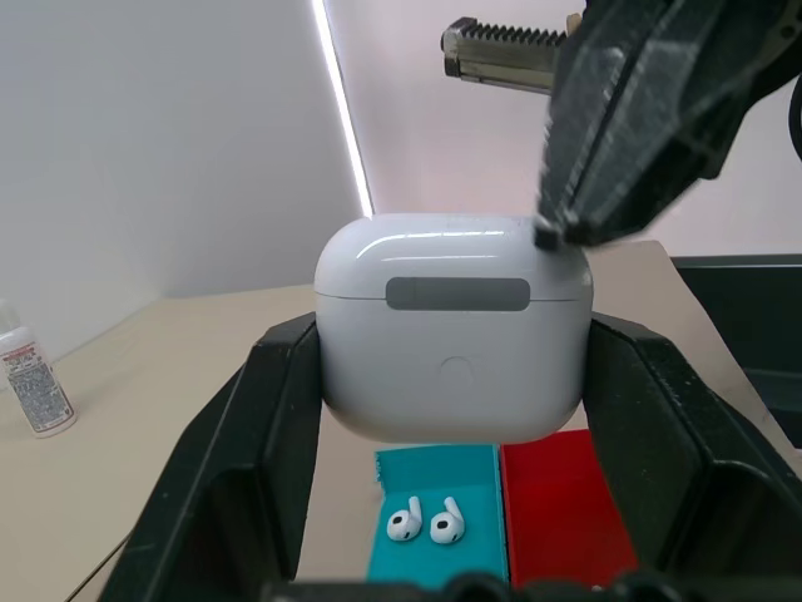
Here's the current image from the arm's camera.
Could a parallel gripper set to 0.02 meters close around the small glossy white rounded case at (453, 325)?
No

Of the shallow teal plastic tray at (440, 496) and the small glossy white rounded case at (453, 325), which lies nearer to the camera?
The small glossy white rounded case, by the look of it.

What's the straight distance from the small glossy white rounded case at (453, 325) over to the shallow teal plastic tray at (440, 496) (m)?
Approximately 0.222 meters.

